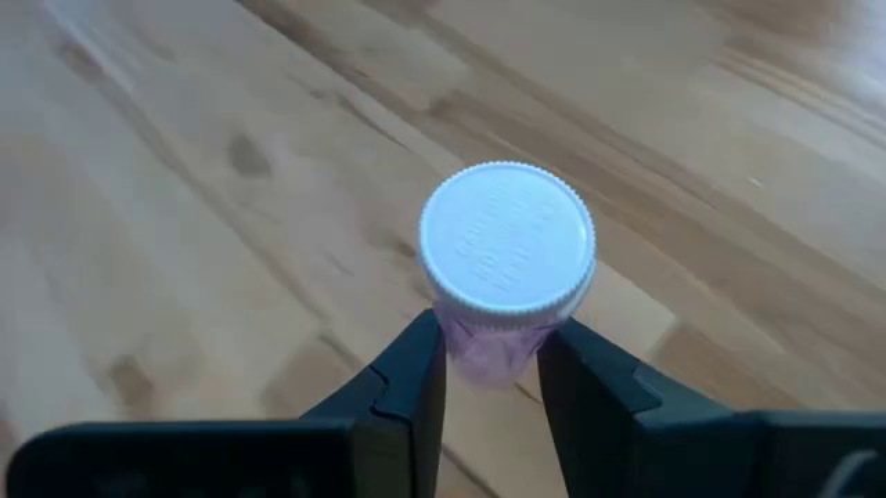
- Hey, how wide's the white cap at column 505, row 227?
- 2.7 centimeters
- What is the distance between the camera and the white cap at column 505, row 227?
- 6.9 centimeters
